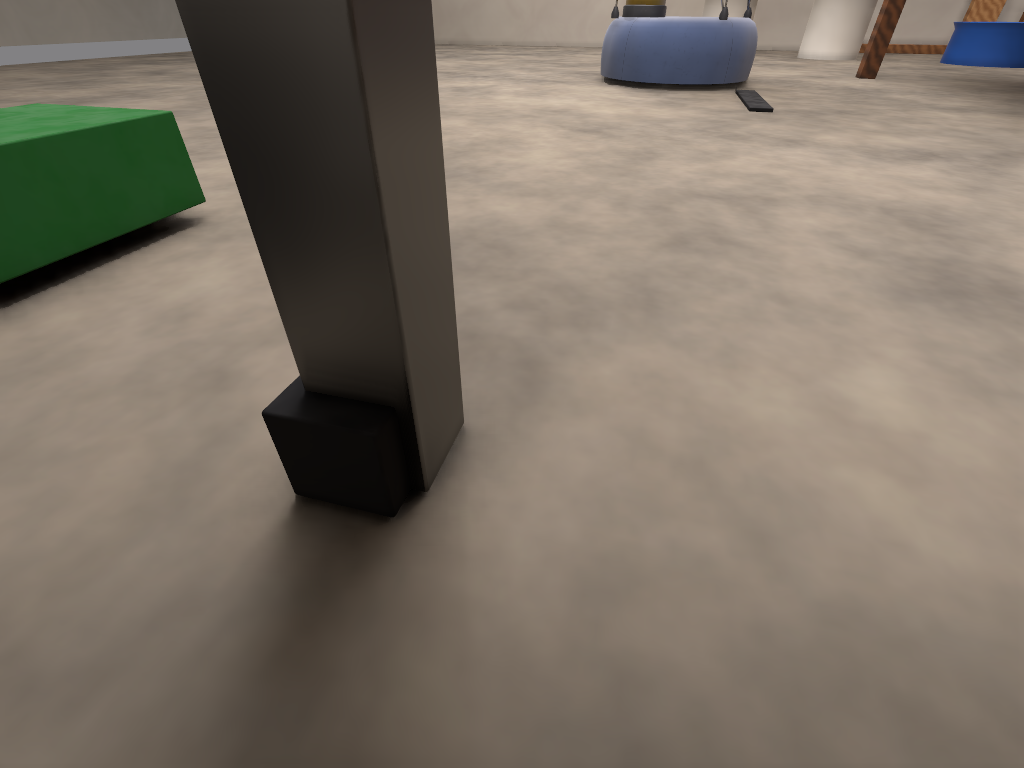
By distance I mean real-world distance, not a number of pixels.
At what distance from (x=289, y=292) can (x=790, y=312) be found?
0.405 m

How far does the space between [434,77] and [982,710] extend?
0.321m

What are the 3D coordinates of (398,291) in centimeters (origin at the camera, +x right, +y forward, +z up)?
(-4.5, 18.9, 3.6)

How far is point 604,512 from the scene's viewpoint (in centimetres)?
25.2

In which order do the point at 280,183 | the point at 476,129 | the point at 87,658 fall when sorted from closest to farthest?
the point at 280,183
the point at 87,658
the point at 476,129

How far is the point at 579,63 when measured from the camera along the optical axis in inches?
99.89

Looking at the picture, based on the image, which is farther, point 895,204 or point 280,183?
point 895,204

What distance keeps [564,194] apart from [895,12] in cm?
214.1

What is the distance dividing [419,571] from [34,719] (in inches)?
5.75

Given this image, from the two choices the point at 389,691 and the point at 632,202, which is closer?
the point at 389,691

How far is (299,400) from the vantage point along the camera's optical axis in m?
0.230

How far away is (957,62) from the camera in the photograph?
2.536 metres

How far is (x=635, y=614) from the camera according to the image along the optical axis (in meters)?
0.209

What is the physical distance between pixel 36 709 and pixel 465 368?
0.861ft

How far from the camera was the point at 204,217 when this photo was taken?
2.007 feet

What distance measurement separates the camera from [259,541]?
0.237 meters

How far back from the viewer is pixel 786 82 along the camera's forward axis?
185.7 cm

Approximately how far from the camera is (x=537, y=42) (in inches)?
151.83

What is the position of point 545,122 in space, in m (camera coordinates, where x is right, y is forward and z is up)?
(0.081, 1.155, 0.631)

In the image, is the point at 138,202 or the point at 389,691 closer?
the point at 389,691

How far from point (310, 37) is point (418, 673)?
223 mm

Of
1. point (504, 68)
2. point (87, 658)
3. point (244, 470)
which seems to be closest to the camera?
point (87, 658)

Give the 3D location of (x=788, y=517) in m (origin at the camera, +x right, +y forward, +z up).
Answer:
(0.144, 0.250, -0.070)
